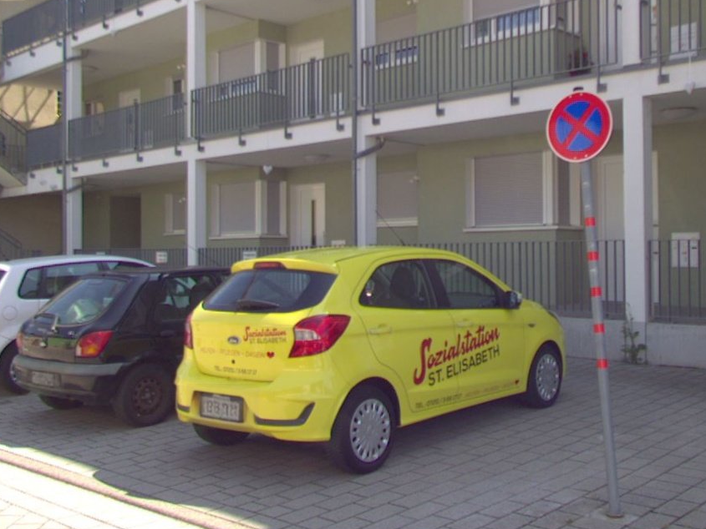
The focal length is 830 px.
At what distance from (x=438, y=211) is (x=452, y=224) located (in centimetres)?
38

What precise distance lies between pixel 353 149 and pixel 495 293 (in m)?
6.34

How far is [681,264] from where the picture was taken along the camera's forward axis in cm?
1169

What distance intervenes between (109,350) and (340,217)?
384 inches

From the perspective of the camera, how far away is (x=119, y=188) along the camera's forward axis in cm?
2062

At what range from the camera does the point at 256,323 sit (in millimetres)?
5737

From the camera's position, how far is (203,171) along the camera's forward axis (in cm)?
1659

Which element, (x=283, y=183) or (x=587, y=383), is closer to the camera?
(x=587, y=383)

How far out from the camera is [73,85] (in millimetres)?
20186

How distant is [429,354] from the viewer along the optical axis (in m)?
6.19

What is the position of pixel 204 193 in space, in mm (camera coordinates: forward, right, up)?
(16585, -2897, 1352)

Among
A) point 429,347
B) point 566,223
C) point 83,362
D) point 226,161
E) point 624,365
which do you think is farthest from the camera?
point 226,161

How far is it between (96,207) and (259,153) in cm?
1069

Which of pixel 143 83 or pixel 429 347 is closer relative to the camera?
pixel 429 347

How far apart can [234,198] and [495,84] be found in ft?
23.9

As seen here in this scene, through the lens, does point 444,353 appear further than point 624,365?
No

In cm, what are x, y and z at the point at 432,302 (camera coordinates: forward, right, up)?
(667, 64, -29)

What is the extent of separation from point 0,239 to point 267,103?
43.7 ft

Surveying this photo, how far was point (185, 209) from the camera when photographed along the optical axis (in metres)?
19.5

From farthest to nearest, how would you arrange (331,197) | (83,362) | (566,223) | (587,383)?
(331,197) → (566,223) → (587,383) → (83,362)

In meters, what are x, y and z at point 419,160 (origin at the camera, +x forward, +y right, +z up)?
(15.32, 1.23, 1.87)

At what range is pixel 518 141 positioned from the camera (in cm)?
1281

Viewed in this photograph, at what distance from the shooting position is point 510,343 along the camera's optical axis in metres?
7.04
